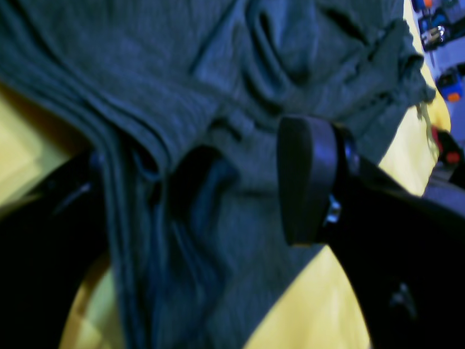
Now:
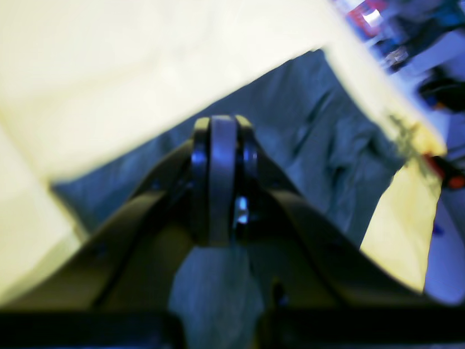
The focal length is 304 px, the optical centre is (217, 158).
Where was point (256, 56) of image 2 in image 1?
out of view
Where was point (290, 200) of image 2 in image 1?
on the gripper
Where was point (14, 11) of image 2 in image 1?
out of view
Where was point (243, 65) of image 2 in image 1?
out of view
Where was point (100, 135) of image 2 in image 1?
out of view
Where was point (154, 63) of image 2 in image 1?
out of view
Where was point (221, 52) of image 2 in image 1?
out of view
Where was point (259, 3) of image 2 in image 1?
out of view
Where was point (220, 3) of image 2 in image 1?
out of view
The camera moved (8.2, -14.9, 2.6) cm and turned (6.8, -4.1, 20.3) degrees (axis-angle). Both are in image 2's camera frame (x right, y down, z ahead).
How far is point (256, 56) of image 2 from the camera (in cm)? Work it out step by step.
In image 1: out of view, so can't triangulate
Depth: about 35.2 cm
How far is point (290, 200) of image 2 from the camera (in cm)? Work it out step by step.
In image 1: it moves with the camera, so can't triangulate
Depth: about 8.1 cm
